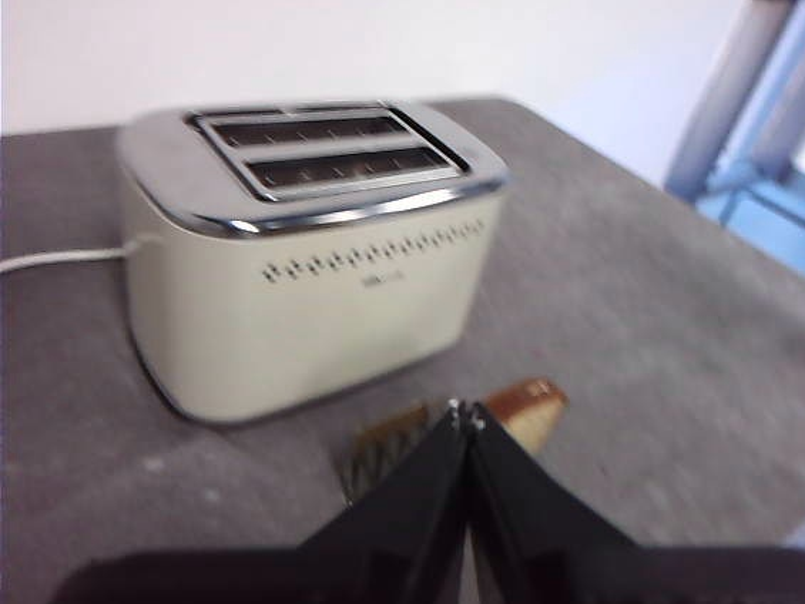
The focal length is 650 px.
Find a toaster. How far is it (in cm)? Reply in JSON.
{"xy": [308, 242], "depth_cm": 37.1}
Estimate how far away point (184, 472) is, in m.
0.421
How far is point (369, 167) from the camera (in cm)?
44.1
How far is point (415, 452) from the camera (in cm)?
10.7
